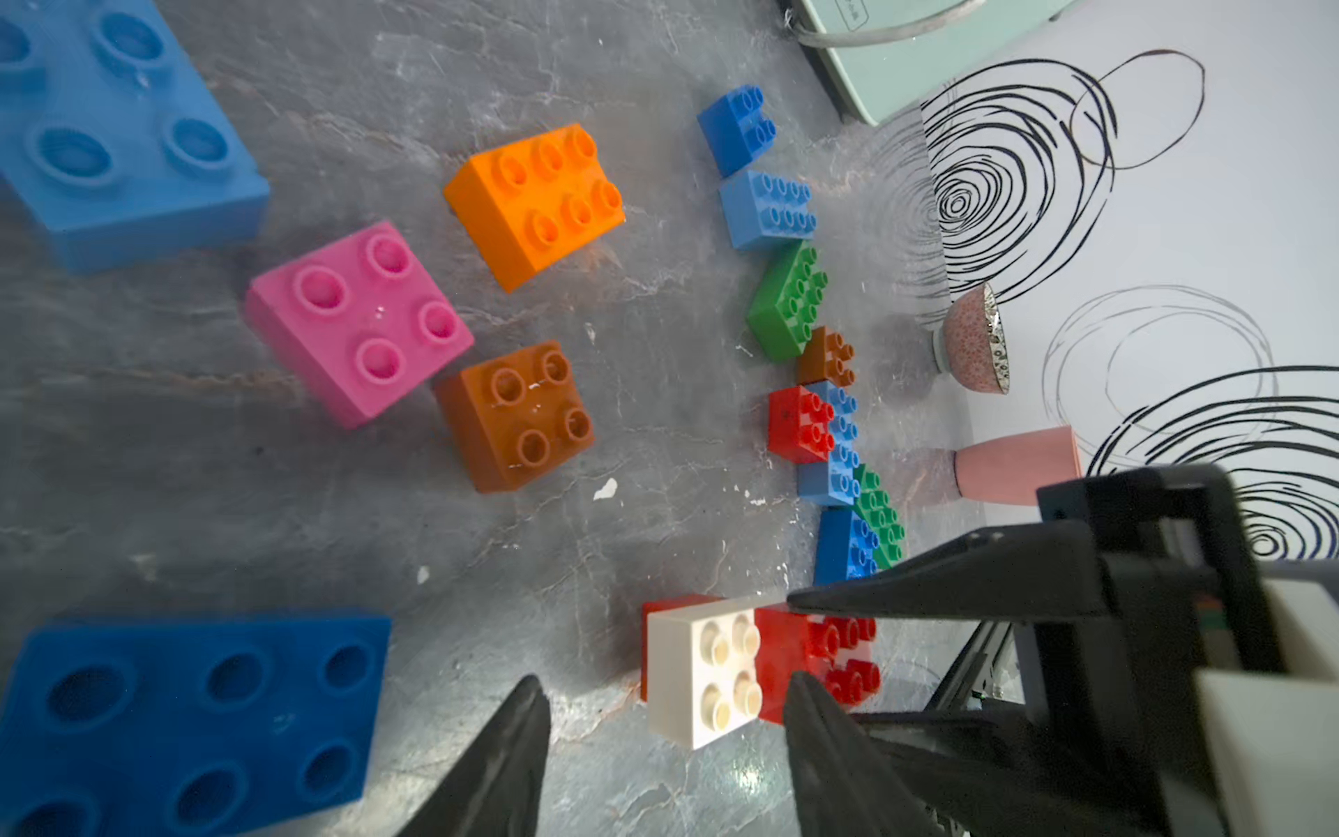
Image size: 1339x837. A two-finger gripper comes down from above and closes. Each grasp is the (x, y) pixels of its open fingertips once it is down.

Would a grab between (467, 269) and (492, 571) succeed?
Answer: Yes

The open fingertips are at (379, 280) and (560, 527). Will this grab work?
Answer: No

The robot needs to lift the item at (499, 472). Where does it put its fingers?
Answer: [[398, 477], [481, 307]]

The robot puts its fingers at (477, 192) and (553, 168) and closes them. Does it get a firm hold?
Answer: No

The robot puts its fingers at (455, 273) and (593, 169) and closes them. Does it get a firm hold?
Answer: Yes

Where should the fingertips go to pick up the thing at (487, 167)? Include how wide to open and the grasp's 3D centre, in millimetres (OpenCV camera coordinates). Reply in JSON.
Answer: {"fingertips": [[485, 124], [581, 290]], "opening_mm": 54, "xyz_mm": [-42, -65, 154]}

